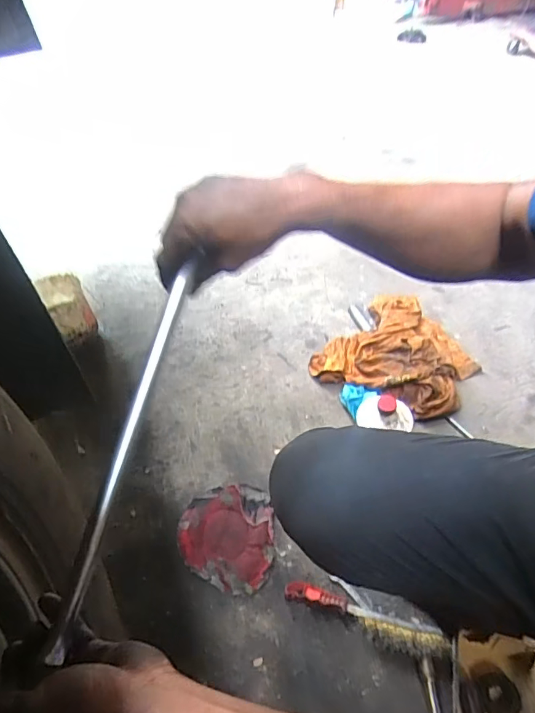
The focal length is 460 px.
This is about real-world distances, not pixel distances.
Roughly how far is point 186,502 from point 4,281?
477 millimetres

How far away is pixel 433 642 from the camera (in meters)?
0.640

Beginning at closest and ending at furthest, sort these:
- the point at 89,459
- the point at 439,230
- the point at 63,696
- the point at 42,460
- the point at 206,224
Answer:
the point at 63,696 < the point at 206,224 < the point at 439,230 < the point at 42,460 < the point at 89,459

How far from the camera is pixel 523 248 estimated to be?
0.412 meters

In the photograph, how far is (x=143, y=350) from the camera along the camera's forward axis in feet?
3.666

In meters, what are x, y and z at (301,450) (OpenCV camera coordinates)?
(0.032, 0.087, 0.422)

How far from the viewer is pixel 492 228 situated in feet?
1.363

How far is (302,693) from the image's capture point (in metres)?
0.634

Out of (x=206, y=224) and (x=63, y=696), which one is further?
(x=206, y=224)

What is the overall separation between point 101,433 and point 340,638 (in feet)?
1.915

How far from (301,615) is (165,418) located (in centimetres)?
46.0

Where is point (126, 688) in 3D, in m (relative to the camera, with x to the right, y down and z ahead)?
(-0.087, 0.205, 0.281)

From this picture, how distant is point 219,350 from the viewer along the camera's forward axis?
43.36 inches

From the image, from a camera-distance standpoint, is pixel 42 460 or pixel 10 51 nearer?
pixel 42 460

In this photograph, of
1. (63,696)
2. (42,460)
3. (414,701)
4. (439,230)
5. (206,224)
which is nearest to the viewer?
(63,696)

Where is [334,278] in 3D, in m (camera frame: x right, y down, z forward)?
(0.178, -0.205, 1.207)

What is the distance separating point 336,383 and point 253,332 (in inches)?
10.19

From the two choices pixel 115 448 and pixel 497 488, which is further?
pixel 115 448

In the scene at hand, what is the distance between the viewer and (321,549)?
0.400m

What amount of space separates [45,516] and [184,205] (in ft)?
1.172

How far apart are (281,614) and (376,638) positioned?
5.69 inches

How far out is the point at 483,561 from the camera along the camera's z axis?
373 mm

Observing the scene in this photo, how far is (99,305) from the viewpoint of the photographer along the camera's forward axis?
1232mm
